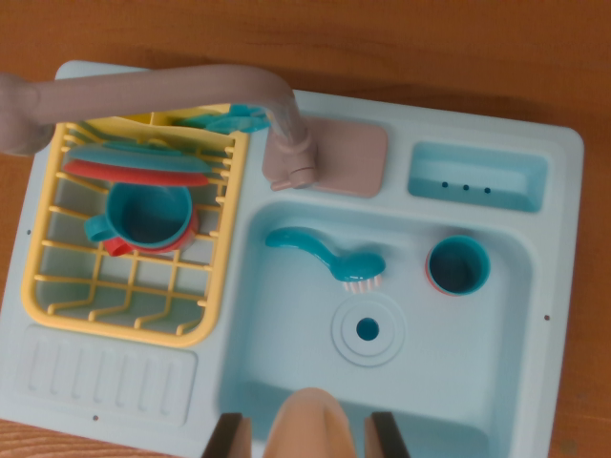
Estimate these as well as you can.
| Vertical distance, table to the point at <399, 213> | 10.0 cm. |
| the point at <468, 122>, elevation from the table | 10.1 cm. |
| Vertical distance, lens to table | 51.1 cm. |
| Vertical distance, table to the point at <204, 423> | 9.8 cm. |
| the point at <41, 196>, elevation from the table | 10.9 cm. |
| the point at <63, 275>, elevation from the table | 7.6 cm. |
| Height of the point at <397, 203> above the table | 10.1 cm. |
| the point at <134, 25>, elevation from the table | 0.0 cm. |
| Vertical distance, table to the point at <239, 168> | 10.9 cm. |
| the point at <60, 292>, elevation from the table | 7.8 cm. |
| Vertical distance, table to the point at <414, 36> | 0.0 cm. |
